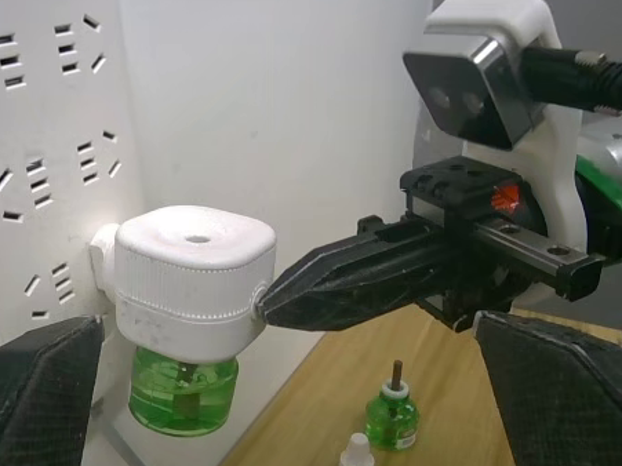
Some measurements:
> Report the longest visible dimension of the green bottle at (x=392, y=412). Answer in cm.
6 centimetres
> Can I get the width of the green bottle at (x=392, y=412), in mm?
37 millimetres
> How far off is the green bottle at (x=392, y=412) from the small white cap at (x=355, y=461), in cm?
6 centimetres
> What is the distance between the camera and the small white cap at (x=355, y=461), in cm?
39 centimetres
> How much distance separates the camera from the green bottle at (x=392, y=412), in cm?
43 centimetres
